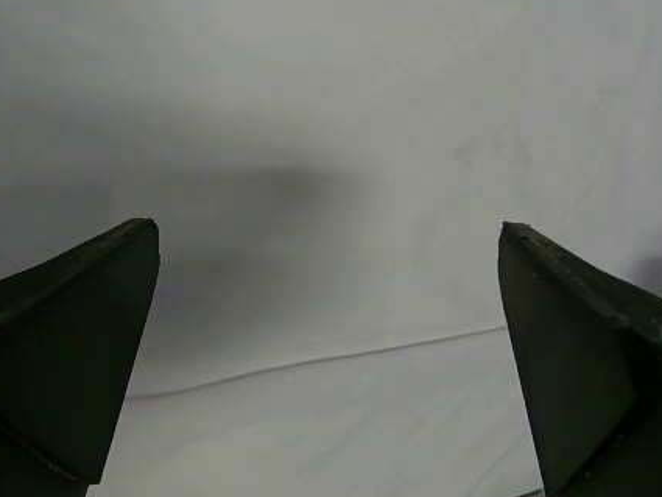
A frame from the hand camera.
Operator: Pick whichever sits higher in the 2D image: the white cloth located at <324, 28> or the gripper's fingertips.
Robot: the white cloth located at <324, 28>
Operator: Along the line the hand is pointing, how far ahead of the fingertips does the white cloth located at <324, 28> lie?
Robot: 7.1 cm
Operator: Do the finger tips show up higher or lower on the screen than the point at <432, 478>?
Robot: higher
